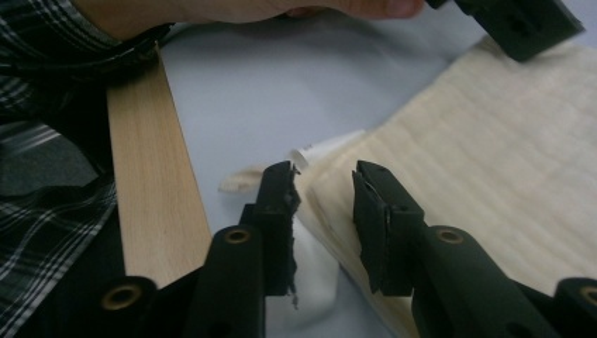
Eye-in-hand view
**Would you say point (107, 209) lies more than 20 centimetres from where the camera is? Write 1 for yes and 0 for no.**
1

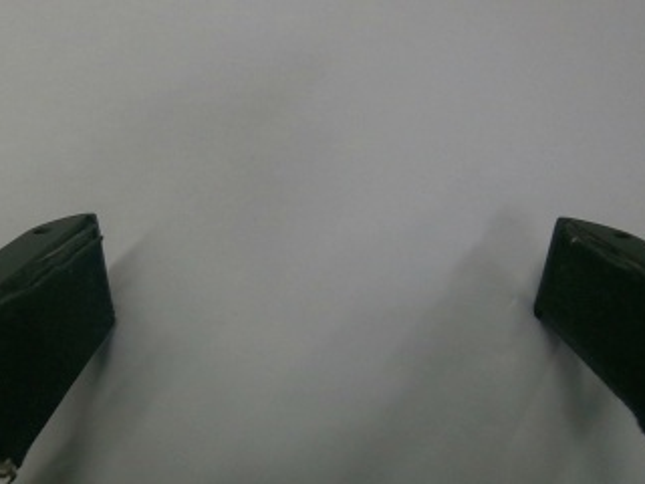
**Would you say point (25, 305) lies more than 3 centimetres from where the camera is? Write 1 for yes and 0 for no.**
1

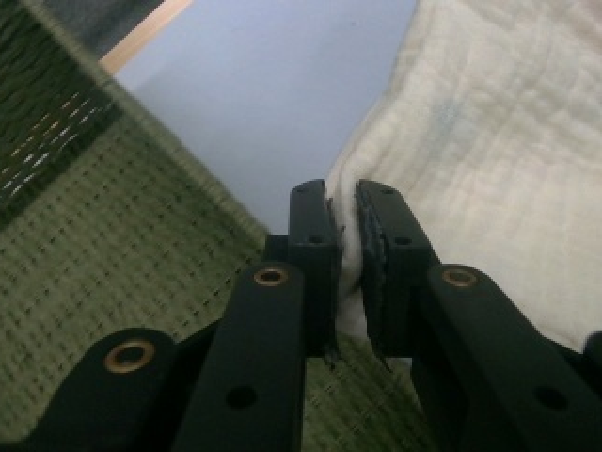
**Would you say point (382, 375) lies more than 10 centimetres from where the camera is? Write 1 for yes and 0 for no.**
1

